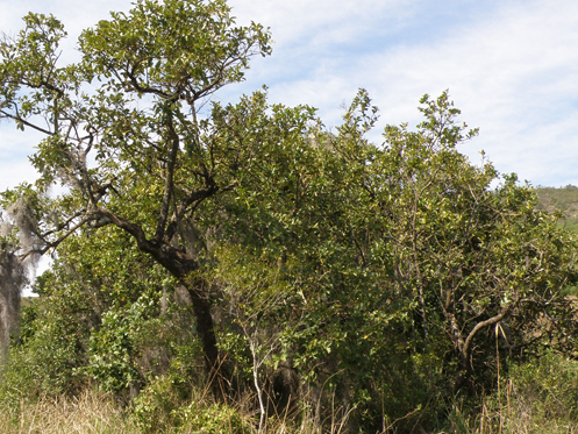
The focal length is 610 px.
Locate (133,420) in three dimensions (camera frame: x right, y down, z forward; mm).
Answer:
(-2098, 2738, 8013)

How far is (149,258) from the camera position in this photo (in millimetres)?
9423

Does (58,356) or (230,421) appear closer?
(230,421)

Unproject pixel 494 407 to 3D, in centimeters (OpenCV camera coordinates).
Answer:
(293, 272, 868)

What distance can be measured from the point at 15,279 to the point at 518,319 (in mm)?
7912

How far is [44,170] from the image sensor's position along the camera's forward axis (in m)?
7.93

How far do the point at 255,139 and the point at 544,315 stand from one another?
561 cm

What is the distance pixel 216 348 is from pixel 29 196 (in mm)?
3163

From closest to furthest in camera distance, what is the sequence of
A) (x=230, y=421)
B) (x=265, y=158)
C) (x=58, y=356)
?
(x=230, y=421) → (x=265, y=158) → (x=58, y=356)

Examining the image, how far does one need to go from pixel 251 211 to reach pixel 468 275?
404 centimetres

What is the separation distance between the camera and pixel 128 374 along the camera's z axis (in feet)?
28.3

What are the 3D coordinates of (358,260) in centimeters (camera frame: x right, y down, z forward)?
(110, 68, 961)

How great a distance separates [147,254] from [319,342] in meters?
3.44

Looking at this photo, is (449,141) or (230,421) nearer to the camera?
(230,421)

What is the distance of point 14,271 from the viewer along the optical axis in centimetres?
698

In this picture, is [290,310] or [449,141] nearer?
[290,310]

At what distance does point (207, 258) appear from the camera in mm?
7948

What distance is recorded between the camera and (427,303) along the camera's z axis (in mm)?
10270

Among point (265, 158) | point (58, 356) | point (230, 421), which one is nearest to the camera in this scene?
point (230, 421)

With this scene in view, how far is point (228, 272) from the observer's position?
7.14 metres

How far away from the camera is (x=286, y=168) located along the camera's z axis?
893 centimetres

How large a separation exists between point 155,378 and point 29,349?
411 cm

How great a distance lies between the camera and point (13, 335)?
6897 millimetres
